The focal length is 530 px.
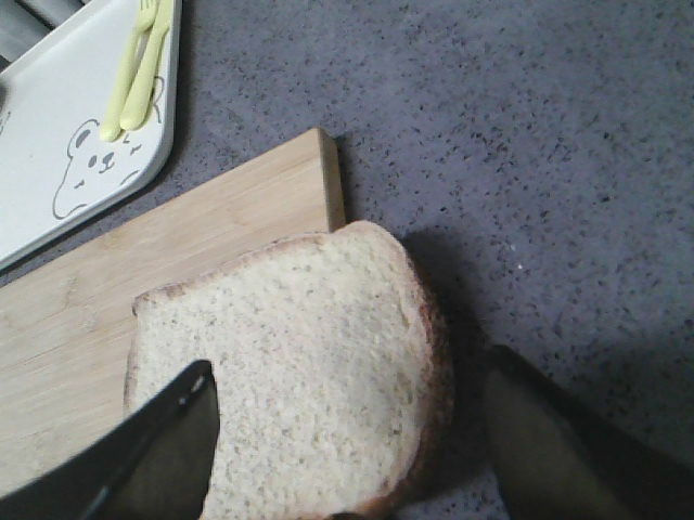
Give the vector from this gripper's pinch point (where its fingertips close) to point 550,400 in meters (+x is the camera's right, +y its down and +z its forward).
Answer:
(0.032, -0.006, -0.026)

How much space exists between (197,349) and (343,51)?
0.187 metres

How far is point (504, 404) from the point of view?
0.334ft

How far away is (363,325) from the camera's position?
0.591ft

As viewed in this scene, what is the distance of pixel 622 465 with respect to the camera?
0.233 ft

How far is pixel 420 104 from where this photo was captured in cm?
25.7

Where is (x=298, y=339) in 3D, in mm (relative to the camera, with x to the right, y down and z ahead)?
(-16, 33, 192)

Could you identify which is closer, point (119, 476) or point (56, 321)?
point (119, 476)

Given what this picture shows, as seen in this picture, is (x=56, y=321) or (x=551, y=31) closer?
(x=551, y=31)

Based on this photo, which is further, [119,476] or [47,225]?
[47,225]

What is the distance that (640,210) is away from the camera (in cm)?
18.3

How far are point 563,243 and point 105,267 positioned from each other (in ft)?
0.799

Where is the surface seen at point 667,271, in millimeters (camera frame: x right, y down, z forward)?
(102, 8, 170)

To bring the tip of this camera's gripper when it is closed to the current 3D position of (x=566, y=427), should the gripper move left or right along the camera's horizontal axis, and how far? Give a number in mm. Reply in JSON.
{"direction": "right", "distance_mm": 31}

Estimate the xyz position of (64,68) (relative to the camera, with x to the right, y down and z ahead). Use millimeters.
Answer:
(-263, -169, 507)

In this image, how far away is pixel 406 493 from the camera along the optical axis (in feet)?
0.508

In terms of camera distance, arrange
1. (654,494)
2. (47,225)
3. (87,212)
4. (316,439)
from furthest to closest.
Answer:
(47,225), (87,212), (316,439), (654,494)

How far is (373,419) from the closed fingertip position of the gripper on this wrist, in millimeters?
53

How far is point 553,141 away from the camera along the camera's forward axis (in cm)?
21.1

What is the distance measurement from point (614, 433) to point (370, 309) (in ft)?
0.350

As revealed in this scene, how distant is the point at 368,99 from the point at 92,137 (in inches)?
9.82

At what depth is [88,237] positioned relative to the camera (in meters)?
0.365

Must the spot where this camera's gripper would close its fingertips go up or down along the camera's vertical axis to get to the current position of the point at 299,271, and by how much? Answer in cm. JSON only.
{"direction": "up", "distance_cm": 2.3}

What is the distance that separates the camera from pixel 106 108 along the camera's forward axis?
0.409 meters

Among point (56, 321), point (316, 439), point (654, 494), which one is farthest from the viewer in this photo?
point (56, 321)

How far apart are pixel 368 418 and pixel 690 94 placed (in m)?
0.160

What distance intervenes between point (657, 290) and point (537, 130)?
0.080m
